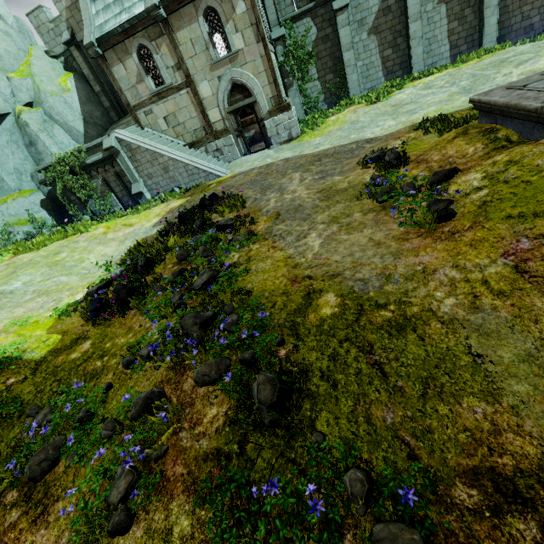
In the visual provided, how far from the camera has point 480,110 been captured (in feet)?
20.7

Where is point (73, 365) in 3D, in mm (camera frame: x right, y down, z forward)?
(-3757, 1762, 5148)

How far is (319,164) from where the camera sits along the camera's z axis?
34.5 ft

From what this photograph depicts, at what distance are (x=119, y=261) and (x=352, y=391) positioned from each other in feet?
31.6

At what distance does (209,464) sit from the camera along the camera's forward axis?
2918mm

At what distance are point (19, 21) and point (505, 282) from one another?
97.8 ft

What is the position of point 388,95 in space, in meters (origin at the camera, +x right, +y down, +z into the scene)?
(6.36, -9.67, 14.91)

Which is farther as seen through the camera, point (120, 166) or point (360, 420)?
point (120, 166)

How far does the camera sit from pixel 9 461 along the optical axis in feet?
12.3

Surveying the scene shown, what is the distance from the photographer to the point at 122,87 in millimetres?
14930

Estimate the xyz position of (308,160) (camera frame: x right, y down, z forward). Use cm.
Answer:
(153, -464, 1128)

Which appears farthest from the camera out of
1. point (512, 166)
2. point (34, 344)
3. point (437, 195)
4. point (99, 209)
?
point (99, 209)

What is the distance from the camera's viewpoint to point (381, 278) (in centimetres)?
427

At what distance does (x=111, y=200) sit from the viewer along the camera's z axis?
1631 cm

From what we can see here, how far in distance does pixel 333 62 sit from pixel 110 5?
12356mm

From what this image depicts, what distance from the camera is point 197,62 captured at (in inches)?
551

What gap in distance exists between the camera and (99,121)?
732 inches

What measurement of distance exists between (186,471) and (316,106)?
67.3ft

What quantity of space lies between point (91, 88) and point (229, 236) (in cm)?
2042

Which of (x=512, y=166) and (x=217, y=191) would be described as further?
(x=217, y=191)

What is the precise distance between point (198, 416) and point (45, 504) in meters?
1.97

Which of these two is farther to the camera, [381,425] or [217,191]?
[217,191]

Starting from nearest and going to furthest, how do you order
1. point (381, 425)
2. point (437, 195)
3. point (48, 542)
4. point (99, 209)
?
point (381, 425) → point (48, 542) → point (437, 195) → point (99, 209)
